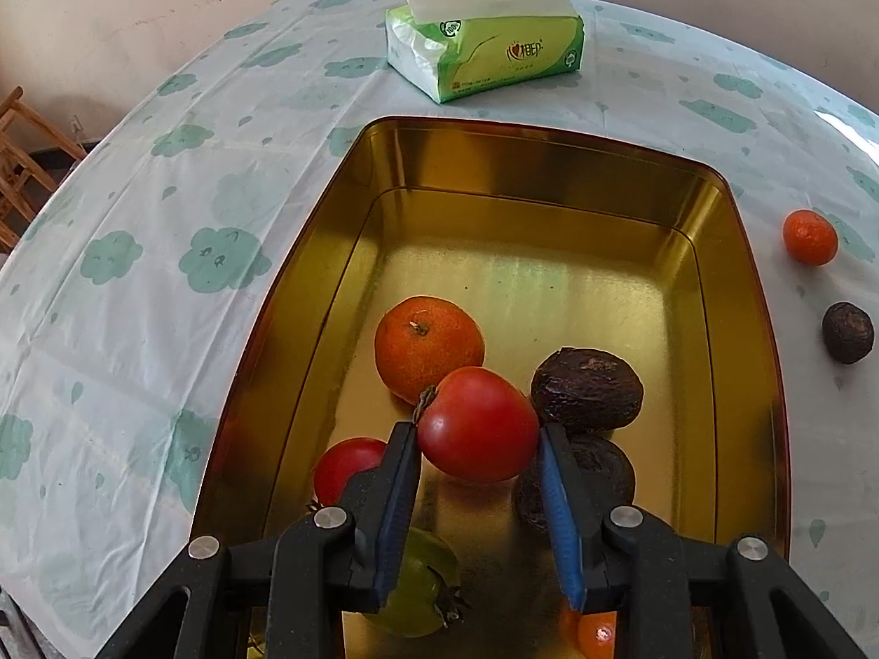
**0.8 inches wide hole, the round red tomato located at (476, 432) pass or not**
No

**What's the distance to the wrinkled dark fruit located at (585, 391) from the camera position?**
5.7 inches

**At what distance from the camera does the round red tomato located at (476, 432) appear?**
4.3 inches

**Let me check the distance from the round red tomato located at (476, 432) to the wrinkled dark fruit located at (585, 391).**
2.0 inches

